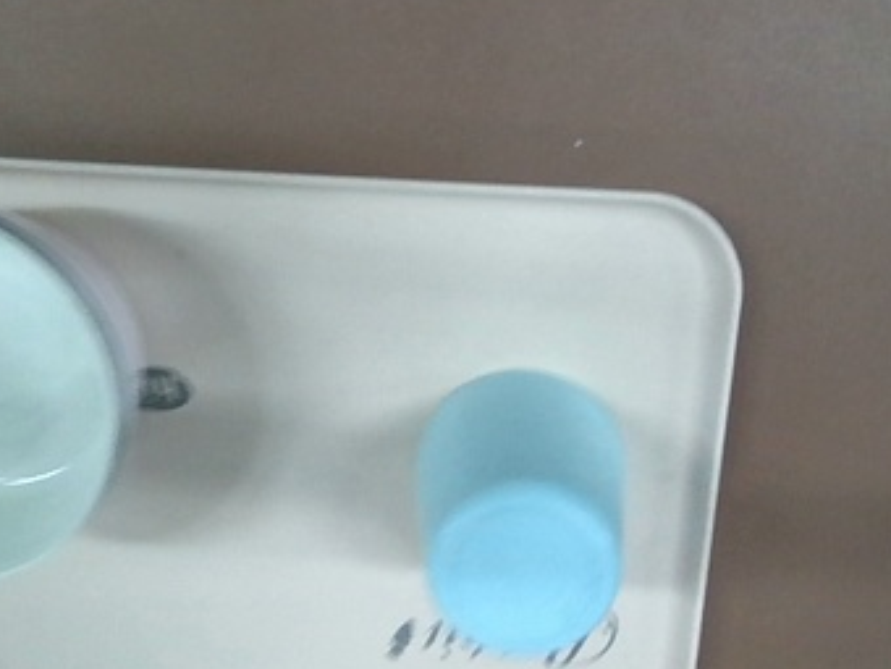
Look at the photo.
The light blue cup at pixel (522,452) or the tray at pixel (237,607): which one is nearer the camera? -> Weighing the light blue cup at pixel (522,452) against the tray at pixel (237,607) for camera distance, the nearer is the light blue cup.
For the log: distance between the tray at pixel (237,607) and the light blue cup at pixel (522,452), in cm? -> The 3D distance between the tray at pixel (237,607) and the light blue cup at pixel (522,452) comes to 14.6 cm.
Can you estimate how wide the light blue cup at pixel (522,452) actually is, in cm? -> The width of the light blue cup at pixel (522,452) is 5.9 cm.
